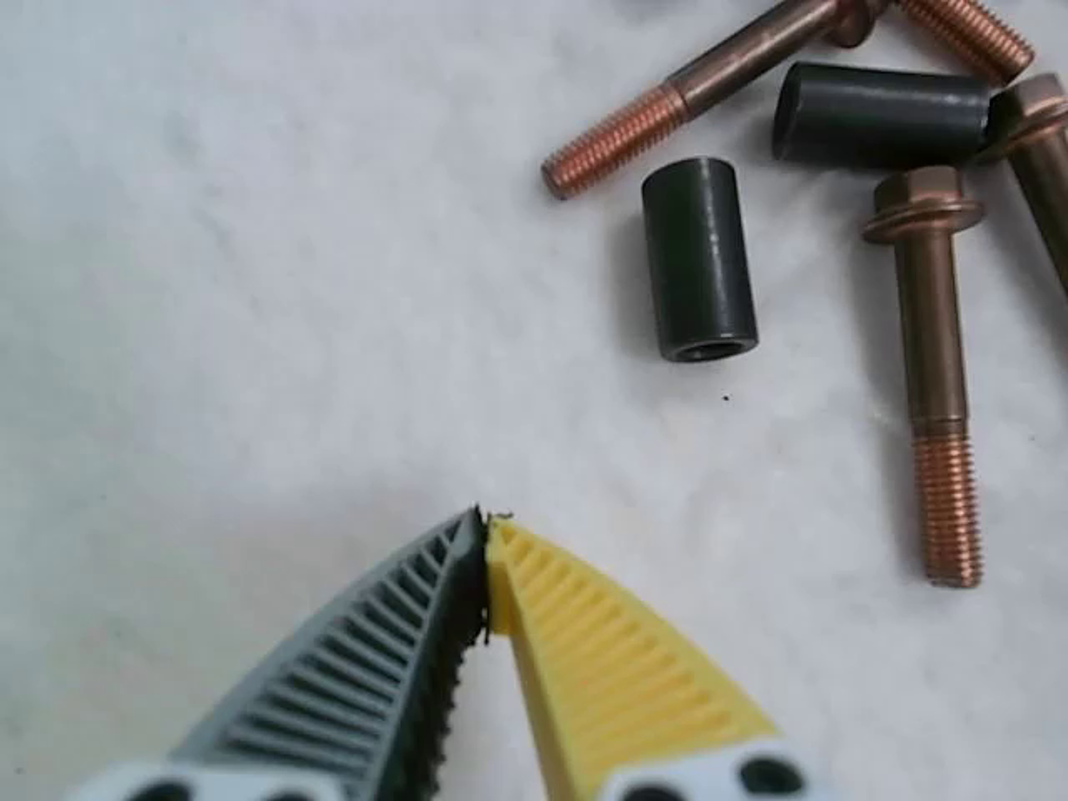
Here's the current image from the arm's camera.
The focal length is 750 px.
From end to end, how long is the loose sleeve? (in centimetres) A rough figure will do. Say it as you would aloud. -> four centimetres
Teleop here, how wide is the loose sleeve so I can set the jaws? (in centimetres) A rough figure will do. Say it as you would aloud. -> two centimetres
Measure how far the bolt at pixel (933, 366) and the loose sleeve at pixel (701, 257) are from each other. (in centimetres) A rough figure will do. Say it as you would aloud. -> five centimetres
